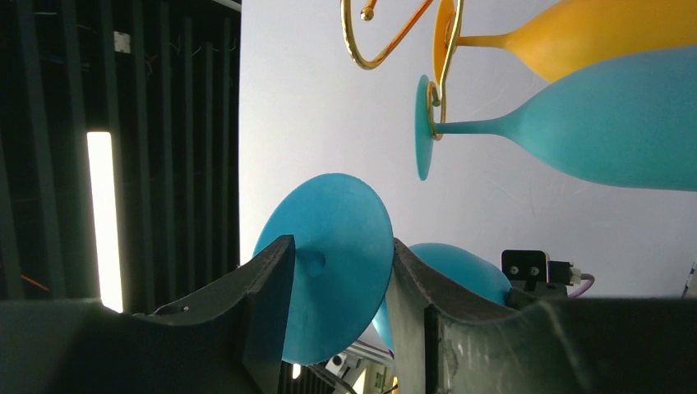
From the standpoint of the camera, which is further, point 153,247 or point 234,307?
point 153,247

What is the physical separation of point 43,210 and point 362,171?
143.2 cm

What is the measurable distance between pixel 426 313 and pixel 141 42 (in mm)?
2035

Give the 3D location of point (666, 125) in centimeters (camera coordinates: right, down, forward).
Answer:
(16.1, -3.8, 17.5)

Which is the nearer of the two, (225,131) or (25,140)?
(25,140)

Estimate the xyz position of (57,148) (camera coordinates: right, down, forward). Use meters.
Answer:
(-1.226, -0.229, 1.505)

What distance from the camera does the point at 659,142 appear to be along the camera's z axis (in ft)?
0.586

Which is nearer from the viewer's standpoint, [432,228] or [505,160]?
[505,160]

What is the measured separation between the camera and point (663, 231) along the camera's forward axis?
23.07 inches

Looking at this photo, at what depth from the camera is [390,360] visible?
2.782 ft

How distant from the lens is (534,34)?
268 mm

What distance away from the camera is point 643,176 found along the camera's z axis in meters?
0.194

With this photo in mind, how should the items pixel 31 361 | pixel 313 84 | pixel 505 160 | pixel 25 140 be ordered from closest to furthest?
pixel 31 361, pixel 505 160, pixel 313 84, pixel 25 140

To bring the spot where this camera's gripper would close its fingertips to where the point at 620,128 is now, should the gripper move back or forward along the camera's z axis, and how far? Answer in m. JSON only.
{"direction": "forward", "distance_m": 0.036}

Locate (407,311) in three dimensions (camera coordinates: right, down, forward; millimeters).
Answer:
(16, 29, 93)

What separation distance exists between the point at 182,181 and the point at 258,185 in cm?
136.9

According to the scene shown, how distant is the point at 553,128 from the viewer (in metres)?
0.207

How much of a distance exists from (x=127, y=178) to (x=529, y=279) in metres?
1.952

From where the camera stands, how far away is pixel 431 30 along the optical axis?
68.2 cm

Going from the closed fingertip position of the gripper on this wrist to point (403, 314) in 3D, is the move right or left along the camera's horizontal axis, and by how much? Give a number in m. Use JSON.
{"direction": "right", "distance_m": 0.019}

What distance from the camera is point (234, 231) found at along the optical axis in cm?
256.1

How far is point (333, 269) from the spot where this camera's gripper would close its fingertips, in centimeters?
2.2

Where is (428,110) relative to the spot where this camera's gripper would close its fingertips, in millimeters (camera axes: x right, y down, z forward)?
(58, -78, 83)

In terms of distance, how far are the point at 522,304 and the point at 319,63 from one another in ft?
2.310

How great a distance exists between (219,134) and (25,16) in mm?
1088

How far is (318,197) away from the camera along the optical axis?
5.74 inches

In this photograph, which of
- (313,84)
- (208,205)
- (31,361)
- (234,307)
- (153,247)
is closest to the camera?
(31,361)
